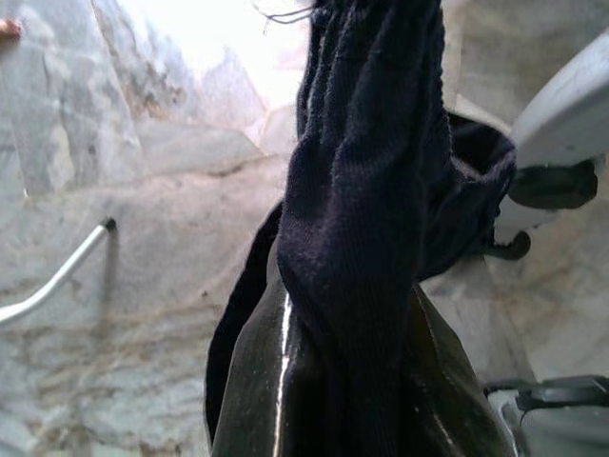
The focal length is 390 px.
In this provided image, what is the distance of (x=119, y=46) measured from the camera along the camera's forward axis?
104.9 centimetres

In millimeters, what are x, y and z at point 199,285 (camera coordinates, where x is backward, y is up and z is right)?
(-814, -124, -230)

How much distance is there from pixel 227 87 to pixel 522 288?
31.24 inches

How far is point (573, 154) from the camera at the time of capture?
14.40 inches

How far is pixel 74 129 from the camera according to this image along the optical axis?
982mm

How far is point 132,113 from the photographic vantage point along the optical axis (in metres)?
0.97

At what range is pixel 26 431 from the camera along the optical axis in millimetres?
781

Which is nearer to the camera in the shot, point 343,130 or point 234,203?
point 343,130

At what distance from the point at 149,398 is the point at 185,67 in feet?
2.58

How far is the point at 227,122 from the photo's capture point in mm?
922

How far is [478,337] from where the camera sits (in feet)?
2.31

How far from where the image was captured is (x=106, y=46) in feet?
3.46

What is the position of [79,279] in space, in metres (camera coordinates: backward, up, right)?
(-0.854, -0.118, -0.510)

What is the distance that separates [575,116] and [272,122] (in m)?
0.68

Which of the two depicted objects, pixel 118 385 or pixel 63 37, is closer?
pixel 118 385

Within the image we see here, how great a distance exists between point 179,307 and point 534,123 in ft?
2.32

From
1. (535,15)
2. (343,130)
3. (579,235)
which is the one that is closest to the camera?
(343,130)
